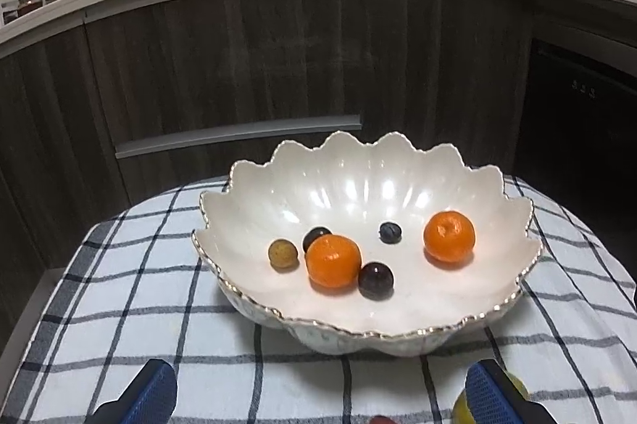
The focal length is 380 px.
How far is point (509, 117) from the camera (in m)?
0.816
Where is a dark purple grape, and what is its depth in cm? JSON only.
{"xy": [374, 279], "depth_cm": 28.8}
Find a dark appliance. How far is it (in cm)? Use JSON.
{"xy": [632, 140], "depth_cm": 44.7}
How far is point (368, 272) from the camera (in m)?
0.291
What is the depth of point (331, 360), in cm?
26.2
